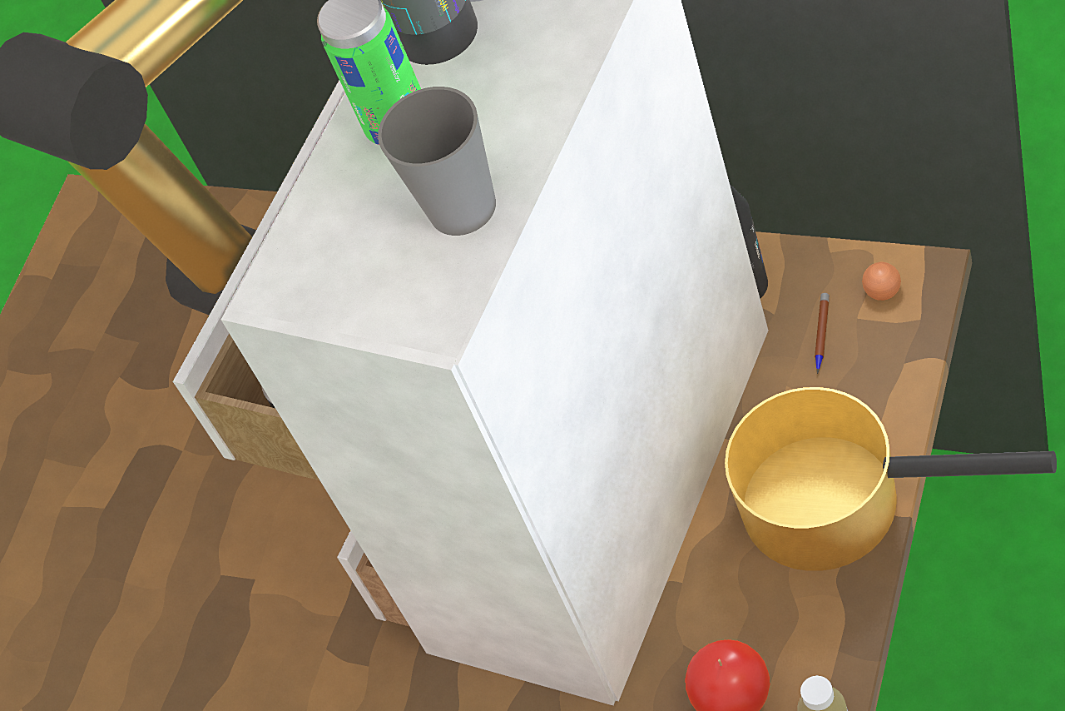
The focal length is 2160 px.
What distance separates pixel (474,662) from pixel (924,514), in metres? Round it.
Answer: 1.1 m
What's the as-the-crow-flies distance from the ball at (881,280) to the jar at (366,58), in metres? Round it.
Answer: 0.8 m
Tell me the distance from the viewpoint to the ball at (881,280). (in metres) Round it.
Answer: 2.4 m
Checking: how far is the jar at (366,58) from my camera right now, in metres? Round it.
Answer: 1.8 m
How far is the cup at (431,137) from me, looking through this camera, in metres? Round it.
Answer: 1.8 m
what is distance of the pot at (833,476) to the camera
(in metres) Round it.
Answer: 2.3 m
